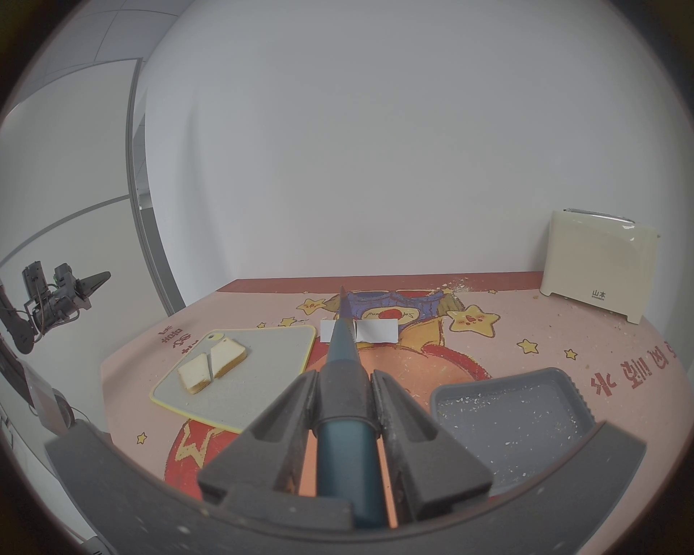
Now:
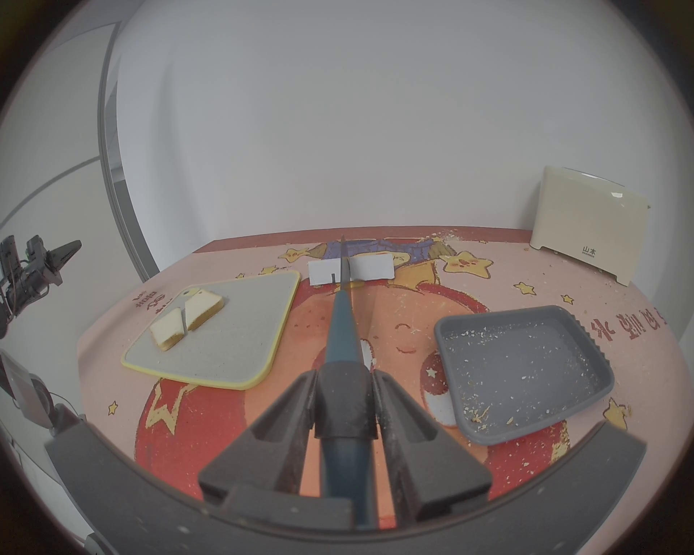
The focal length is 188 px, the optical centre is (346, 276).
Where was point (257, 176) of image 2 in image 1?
[278, 225]
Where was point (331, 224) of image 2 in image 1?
[347, 273]
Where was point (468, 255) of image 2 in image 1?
[475, 309]
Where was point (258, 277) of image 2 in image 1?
[278, 329]
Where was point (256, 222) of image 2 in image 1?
[277, 266]
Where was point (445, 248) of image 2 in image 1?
[453, 302]
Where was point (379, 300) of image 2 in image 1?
[385, 363]
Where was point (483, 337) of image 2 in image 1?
[476, 404]
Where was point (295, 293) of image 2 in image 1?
[311, 350]
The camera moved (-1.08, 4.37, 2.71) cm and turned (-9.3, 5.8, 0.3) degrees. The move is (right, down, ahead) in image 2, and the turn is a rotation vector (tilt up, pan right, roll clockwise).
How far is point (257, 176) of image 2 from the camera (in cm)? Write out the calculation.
In image 1: (278, 225)
Lens distortion: too large to triangulate
Depth by eye: about 47.7 cm
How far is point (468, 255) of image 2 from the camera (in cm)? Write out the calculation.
In image 1: (475, 309)
Lens distortion: too large to triangulate
Depth by eye: about 27.7 cm
